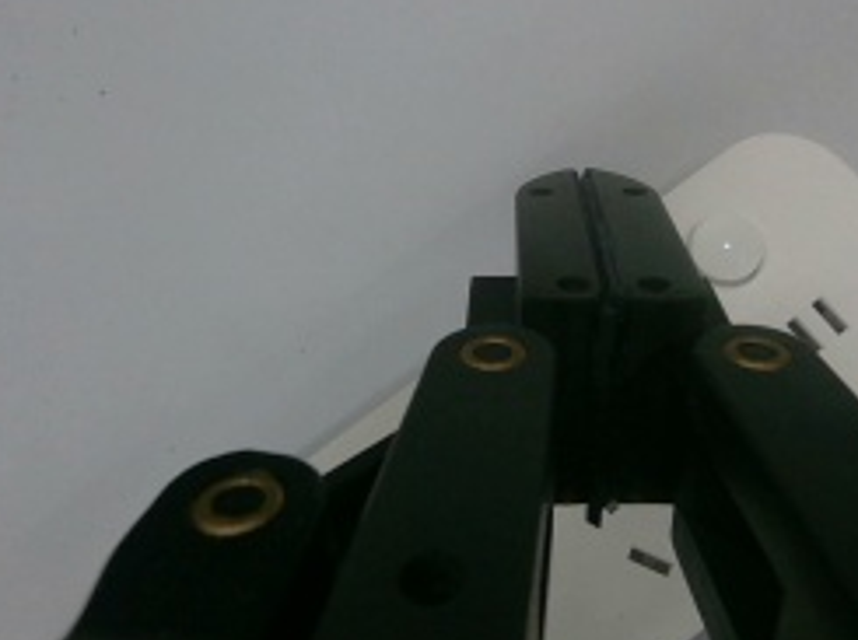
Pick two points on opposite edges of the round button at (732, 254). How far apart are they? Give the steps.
Real span ≈ 1.5 cm
Edge pixels: (707, 217), (748, 278)
Apparent span = sqrt((748 - 707)^2 + (278 - 217)^2) = 73 px
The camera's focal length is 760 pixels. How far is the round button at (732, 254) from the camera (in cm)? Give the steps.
Distance from the camera = focal length * real span / apparent span = 760 * 1.5 / 73 = 15.6 cm
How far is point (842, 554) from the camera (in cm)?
5.3
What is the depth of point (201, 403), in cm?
18.6
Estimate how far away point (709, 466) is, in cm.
7.7
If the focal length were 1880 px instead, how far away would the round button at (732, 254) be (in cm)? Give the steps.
Distance from the camera = focal length * real span / apparent span = 1880 * 1.5 / 73 = 38.6 cm
